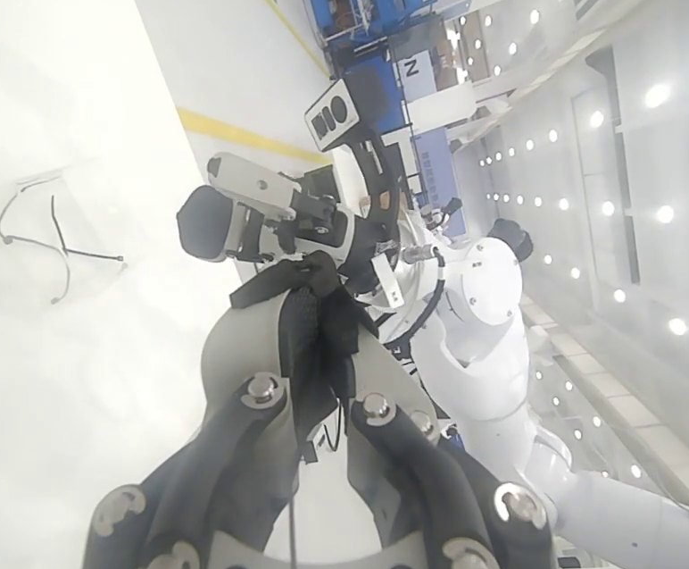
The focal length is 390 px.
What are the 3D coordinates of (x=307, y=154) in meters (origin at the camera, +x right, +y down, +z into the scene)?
(-0.352, -1.177, 3.699)

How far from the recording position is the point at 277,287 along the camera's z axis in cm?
13.0

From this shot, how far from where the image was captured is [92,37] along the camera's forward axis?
0.426 meters

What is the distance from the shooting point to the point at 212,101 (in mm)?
2198

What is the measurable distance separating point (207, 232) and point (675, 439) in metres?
6.513

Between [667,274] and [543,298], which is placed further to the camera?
[543,298]

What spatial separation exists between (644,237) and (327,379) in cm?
603.0

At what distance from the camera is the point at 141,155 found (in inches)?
18.07

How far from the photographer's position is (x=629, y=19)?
4755 millimetres

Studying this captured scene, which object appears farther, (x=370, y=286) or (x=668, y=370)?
(x=668, y=370)

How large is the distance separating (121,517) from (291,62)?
4.323m

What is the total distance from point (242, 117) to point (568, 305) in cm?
583.0

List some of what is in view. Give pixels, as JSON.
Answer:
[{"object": "thin black zip tie", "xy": [291, 548]}]

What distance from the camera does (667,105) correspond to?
14.669 ft

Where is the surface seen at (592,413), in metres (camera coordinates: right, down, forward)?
(3.436, 1.807, 5.624)

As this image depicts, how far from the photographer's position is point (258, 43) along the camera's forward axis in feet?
10.189

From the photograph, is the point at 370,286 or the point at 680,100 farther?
the point at 680,100

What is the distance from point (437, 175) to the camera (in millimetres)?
5835
